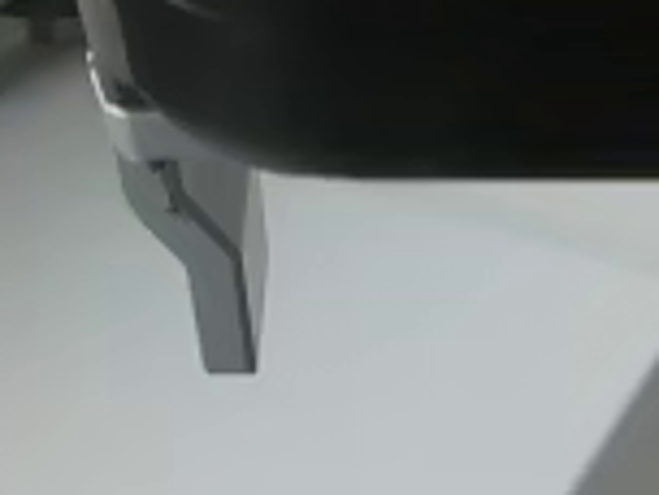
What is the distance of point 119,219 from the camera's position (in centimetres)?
181.1

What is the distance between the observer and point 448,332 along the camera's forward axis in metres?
1.56

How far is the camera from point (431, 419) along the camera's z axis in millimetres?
1447

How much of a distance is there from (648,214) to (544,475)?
490 millimetres

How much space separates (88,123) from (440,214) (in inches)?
23.63

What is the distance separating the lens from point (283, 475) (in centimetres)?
140.3

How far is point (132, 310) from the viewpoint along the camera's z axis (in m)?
1.65

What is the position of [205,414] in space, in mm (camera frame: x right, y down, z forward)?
(-139, 188, 1488)

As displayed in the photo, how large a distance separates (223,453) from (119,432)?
0.13m

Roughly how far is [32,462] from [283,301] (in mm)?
362

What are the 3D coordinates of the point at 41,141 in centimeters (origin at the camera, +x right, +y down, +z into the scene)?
(-42.9, -15.8, 199.3)

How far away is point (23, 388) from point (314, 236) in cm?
42.3

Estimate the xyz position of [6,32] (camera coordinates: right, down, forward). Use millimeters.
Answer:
(-536, -357, 2230)

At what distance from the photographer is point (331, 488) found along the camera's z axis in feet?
4.53

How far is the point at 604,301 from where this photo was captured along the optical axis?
158.3 cm

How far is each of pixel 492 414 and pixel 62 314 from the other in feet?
1.84

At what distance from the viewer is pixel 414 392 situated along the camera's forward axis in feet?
4.87

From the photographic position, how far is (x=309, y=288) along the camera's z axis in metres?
1.65
